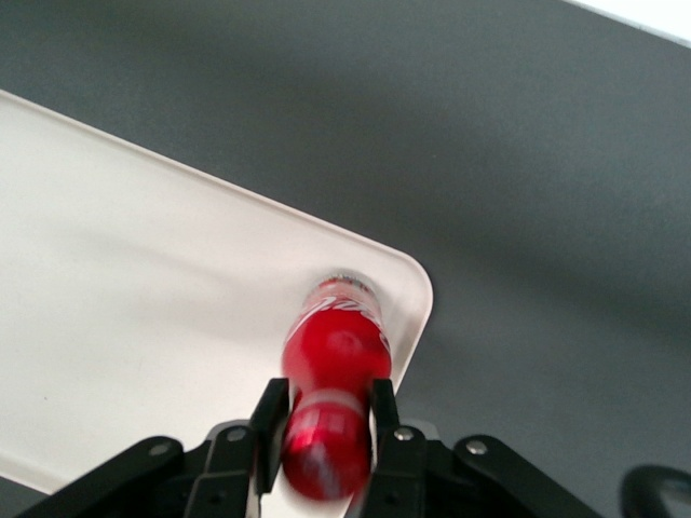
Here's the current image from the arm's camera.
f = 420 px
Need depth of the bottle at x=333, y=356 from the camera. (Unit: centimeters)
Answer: 14.7 cm
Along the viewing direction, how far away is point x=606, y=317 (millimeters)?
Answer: 312 mm
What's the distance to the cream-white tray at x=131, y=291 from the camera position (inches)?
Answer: 12.2 in
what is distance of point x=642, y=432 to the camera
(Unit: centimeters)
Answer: 31.6 cm
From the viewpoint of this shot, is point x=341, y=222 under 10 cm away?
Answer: no
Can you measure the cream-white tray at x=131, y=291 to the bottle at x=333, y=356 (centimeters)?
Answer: 22.7 cm
